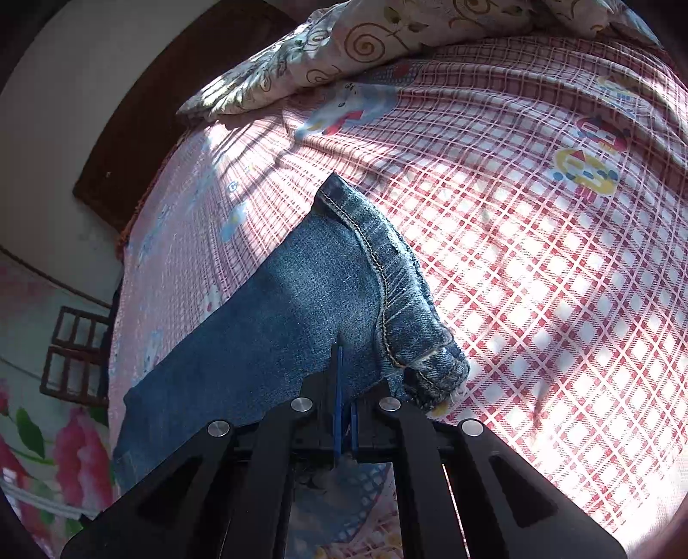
Between point (x=287, y=413) and point (x=541, y=305), the object deeper in the scene is point (x=541, y=305).
The distance from the camera to point (x=319, y=477) comes out to 4.8 inches.
The 3D distance between point (x=262, y=226) and point (x=287, y=413) comes to 8.7 inches.
Point (x=379, y=447) has a depth from the camera of 2.4 inches.
From point (x=541, y=305) to point (x=242, y=357) it is 7.7 inches.
The distance between the lens and point (x=325, y=63) is 10.3 inches.
